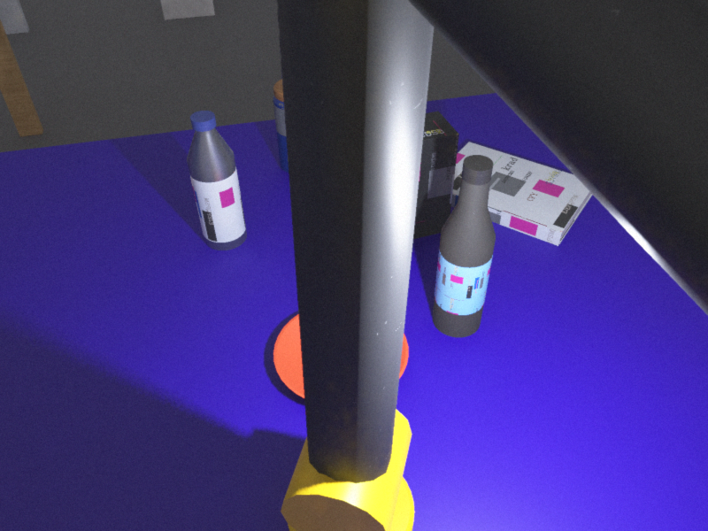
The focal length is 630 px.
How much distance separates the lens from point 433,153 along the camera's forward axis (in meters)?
0.82

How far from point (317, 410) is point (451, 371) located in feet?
1.09

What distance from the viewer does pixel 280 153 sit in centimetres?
101.2

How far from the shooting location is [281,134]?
38.62 inches

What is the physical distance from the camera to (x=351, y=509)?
1.551ft

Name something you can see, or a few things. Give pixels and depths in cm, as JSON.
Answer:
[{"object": "bottle", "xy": [215, 185], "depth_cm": 81.8}, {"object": "book", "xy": [527, 195], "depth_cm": 94.1}]

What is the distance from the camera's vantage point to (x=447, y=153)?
0.82 meters

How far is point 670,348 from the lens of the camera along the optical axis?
749 mm

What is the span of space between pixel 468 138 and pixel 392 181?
0.85 meters

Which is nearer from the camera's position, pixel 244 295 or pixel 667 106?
pixel 667 106

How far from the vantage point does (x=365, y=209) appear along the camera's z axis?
30.2 cm

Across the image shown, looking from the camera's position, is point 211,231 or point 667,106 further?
point 211,231

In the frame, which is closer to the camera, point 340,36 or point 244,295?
point 340,36

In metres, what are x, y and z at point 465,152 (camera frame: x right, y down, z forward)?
(0.183, -0.185, 1.030)

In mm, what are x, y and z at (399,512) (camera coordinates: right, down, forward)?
(41, 223, 567)

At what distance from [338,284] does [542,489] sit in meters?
0.40

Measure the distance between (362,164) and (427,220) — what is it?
61.4 centimetres

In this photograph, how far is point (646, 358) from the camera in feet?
2.42
